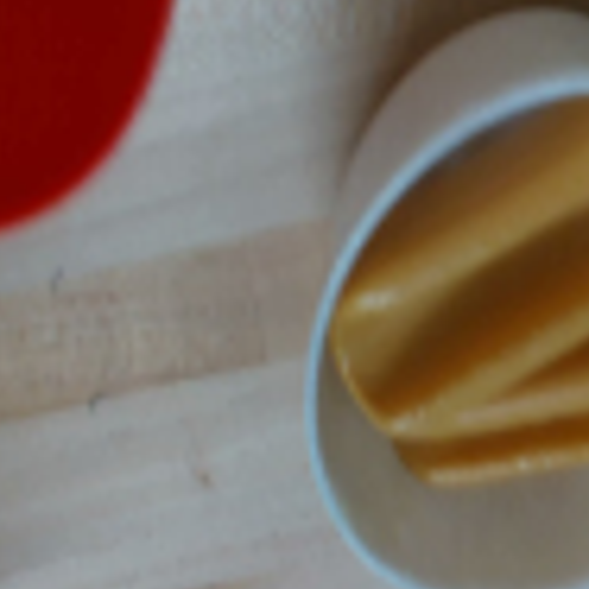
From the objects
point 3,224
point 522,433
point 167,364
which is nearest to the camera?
point 3,224

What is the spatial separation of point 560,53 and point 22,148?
98 mm

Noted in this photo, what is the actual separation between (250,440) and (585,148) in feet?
0.42

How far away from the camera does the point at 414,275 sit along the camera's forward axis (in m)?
0.18

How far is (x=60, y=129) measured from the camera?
11.3 centimetres

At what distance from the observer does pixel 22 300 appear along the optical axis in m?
0.22

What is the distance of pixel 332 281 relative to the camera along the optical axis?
16.1 cm

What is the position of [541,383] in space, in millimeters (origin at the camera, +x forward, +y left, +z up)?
(185, -59, -16)

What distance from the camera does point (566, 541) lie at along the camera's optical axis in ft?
0.68

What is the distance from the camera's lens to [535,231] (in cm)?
17.4

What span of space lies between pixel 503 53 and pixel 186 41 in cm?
7.5

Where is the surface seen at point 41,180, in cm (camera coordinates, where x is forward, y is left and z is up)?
(11.1, 3.5, 1.2)

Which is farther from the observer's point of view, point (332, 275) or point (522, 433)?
point (522, 433)

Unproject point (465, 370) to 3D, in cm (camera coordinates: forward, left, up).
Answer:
(18.1, -4.0, -1.3)

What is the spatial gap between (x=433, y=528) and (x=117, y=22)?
13.7 centimetres

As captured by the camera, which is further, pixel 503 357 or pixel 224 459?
pixel 224 459

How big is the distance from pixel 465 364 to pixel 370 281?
2.7 cm

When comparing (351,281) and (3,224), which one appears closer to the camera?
(3,224)

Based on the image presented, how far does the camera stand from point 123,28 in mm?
111

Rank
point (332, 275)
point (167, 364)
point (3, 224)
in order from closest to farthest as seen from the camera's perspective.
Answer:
point (3, 224)
point (332, 275)
point (167, 364)

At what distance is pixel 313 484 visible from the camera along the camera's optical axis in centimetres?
26.1

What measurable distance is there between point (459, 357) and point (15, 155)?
0.350ft

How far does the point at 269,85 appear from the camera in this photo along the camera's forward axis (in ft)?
0.63
